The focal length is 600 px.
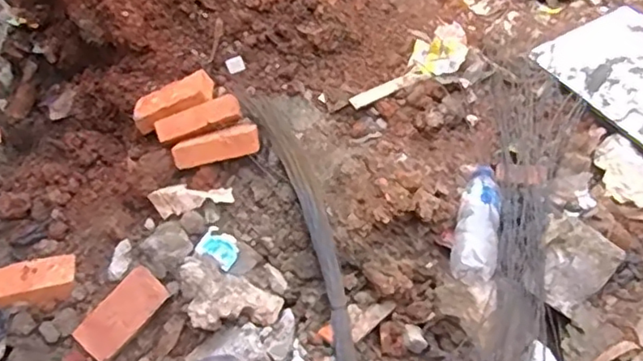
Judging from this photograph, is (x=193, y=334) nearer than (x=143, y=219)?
Yes

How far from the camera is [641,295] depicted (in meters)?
0.963

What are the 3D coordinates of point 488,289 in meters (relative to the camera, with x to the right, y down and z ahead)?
(0.261, 0.170, 0.942)

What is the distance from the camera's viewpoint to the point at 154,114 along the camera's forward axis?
117.3 cm

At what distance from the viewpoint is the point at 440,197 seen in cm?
103.7

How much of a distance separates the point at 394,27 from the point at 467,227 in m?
0.522

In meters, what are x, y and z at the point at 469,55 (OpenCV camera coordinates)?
(0.297, -0.251, 1.214)

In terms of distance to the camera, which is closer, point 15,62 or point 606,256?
point 606,256

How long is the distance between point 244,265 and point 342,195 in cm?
21.0

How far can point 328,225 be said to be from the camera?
1027 mm

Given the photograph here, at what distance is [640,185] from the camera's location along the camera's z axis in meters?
1.052

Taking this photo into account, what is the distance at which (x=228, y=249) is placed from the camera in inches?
42.19

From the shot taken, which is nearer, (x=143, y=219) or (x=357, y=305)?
(x=357, y=305)

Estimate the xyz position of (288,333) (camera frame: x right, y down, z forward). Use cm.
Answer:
(-5.3, 24.4, 96.8)

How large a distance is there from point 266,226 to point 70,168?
515 millimetres

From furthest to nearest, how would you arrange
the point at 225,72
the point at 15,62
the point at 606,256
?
the point at 15,62, the point at 225,72, the point at 606,256

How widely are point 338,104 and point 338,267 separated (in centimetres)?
35.3

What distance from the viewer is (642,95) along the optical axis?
112.7cm

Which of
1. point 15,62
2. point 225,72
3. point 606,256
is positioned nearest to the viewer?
point 606,256

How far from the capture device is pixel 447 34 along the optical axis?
1.266 meters

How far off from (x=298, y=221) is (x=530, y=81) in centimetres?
55.3

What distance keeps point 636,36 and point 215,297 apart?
3.291 feet

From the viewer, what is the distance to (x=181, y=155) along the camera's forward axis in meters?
1.142
